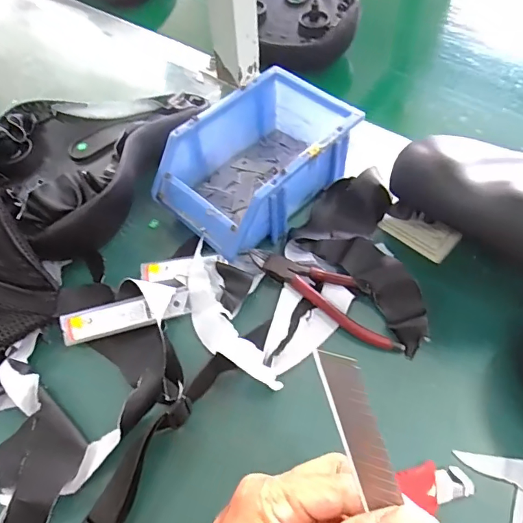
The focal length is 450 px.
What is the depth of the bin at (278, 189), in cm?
43.9
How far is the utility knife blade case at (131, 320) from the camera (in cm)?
38.1
